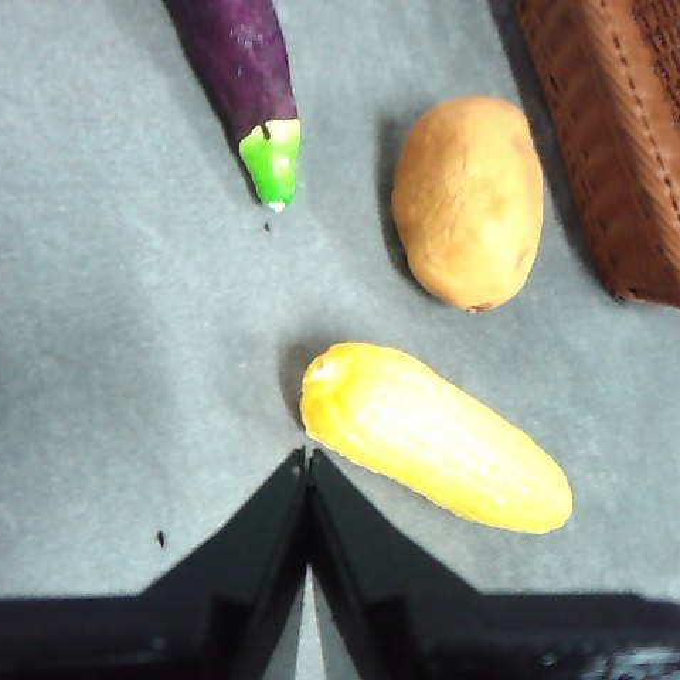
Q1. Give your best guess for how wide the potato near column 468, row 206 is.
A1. roughly 6.3 cm

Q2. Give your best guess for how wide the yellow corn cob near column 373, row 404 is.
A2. roughly 4.0 cm

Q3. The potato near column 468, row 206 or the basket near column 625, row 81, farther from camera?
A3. the basket

